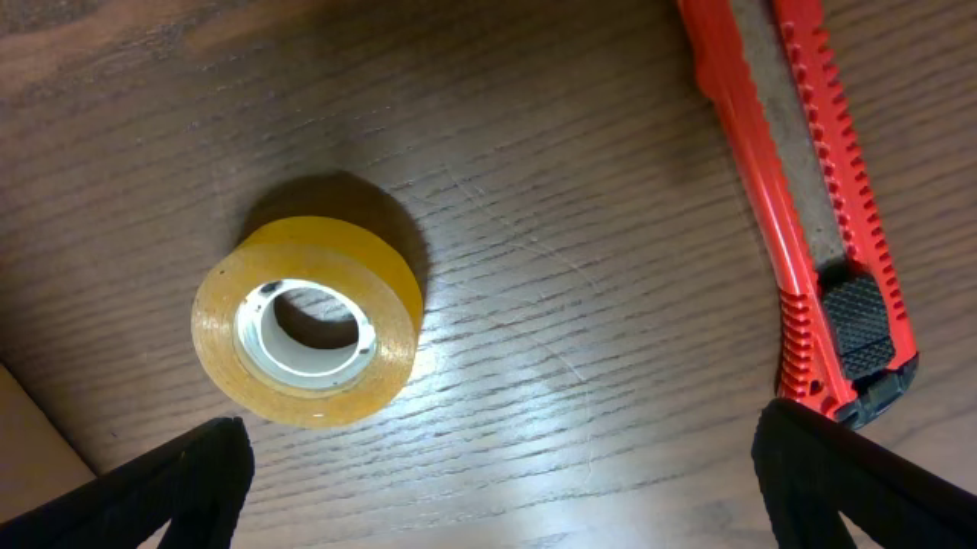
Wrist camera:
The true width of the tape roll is 5.4 centimetres.
